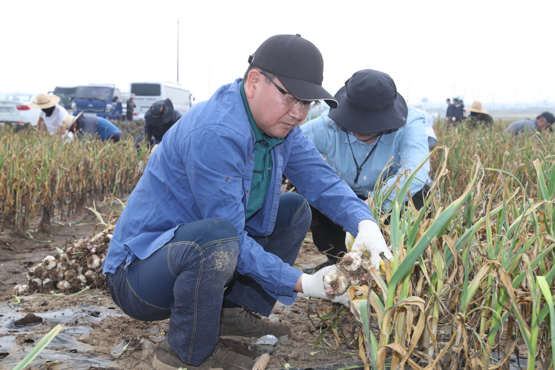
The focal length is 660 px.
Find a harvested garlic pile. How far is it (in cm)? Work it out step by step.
Position in the image: (70, 266)
Edge pixels: (15, 293), (113, 231)
Size in the image = √((113 - 15)² + (293 - 231)²) = 116 px
Physical size ≈ 41.0 cm
Distance = focal length × physical size / size in the image = 660 × 41.0 / 116 = 233.3 cm
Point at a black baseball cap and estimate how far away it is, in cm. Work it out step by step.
Position in the image: (295, 66)
Edge pixels: (263, 42), (338, 103)
Size in the image = √((338 - 263)² + (103 - 42)²) = 97 px
Physical size ≈ 24.3 cm
Distance = focal length × physical size / size in the image = 660 × 24.3 / 97 = 165.3 cm
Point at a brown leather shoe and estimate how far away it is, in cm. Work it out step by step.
Position in the image: (248, 324)
Edge pixels: (219, 319), (290, 330)
Size in the image = √((290 - 219)² + (330 - 319)²) = 72 px
Physical size ≈ 21.1 cm
Distance = focal length × physical size / size in the image = 660 × 21.1 / 72 = 193.4 cm
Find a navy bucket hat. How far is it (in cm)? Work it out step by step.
Position in the image: (369, 104)
Edge pixels: (330, 108), (406, 104)
Size in the image = √((406 - 330)² + (108 - 104)²) = 76 px
Physical size ≈ 26.1 cm
Distance = focal length × physical size / size in the image = 660 × 26.1 / 76 = 226.7 cm
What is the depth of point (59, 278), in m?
2.319
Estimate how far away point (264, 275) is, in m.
1.625
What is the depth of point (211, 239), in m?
1.622
